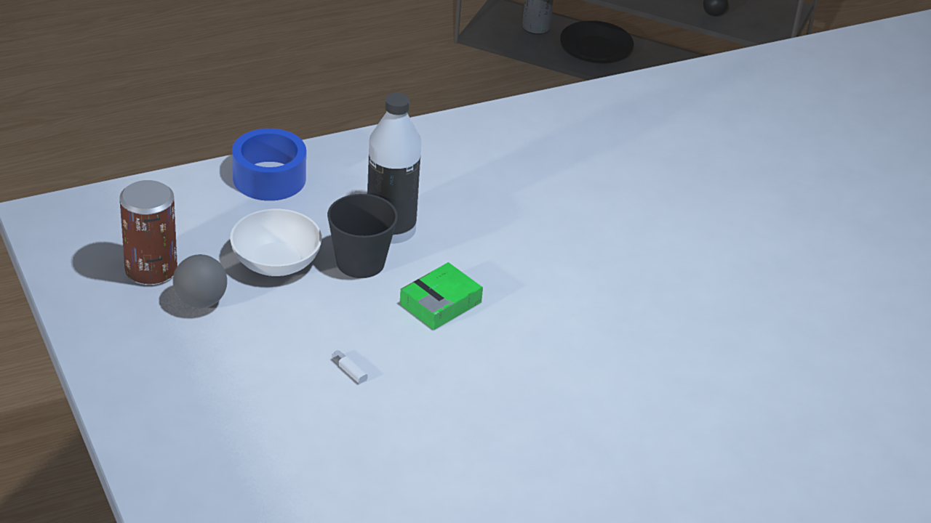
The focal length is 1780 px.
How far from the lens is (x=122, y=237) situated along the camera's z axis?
2214mm

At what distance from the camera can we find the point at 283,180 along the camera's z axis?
2370 millimetres

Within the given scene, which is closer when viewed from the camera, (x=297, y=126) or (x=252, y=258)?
(x=252, y=258)

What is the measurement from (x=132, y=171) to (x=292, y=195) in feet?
4.35

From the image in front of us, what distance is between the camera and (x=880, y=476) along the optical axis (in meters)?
2.07

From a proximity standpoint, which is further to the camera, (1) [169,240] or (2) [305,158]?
(2) [305,158]

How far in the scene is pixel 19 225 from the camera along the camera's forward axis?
7.584 ft

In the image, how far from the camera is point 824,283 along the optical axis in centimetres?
233.0

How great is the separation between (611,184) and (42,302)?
78.6cm

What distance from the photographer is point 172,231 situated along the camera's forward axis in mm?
2207

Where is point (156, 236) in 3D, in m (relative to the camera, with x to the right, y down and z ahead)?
(-0.380, -0.031, 2.187)

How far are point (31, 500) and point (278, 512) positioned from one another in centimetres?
111.0

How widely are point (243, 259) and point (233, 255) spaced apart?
6.3 centimetres

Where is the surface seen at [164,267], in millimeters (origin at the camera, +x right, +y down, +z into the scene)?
(-375, 8, 2225)

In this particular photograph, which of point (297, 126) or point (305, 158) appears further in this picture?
point (297, 126)

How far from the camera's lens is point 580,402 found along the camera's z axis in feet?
6.98

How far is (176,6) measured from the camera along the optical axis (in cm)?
413.0

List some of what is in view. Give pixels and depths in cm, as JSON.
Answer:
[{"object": "ball", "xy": [200, 281], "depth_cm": 216.7}, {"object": "can", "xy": [148, 232], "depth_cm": 217.9}]
